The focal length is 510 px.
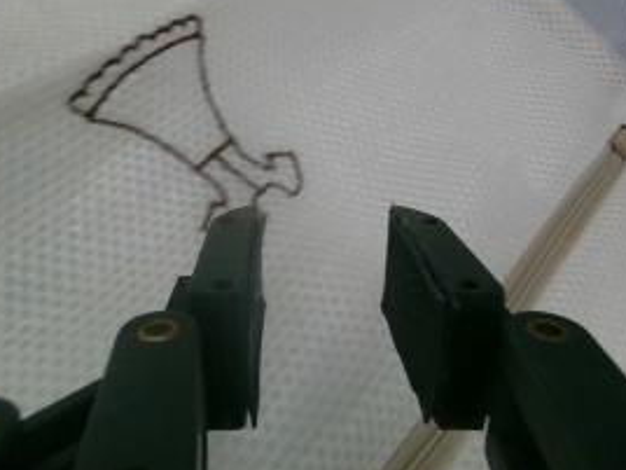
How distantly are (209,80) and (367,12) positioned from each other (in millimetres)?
86

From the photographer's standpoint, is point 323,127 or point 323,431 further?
point 323,127

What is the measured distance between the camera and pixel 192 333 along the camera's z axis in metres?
0.071

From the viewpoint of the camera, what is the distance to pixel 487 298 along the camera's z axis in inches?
2.86

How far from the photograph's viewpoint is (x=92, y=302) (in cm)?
13.8

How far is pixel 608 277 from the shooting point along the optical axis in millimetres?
199

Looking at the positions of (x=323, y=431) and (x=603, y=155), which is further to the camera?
(x=603, y=155)

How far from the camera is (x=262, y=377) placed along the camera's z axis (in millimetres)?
143

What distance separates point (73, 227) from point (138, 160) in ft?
0.098

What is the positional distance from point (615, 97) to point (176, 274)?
0.225m

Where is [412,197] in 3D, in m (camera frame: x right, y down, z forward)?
(0.036, -0.014, 0.187)

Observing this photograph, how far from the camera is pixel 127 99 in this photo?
0.538ft

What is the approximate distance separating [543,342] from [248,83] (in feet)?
0.479

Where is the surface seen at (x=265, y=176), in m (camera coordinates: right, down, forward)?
(-0.016, -0.020, 0.169)

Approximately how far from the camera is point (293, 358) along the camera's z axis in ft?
0.484

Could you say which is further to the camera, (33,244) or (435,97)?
(435,97)

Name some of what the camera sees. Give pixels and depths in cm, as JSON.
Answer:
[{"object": "beige zipper", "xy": [561, 244], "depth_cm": 20.0}]

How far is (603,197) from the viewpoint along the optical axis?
0.218 m
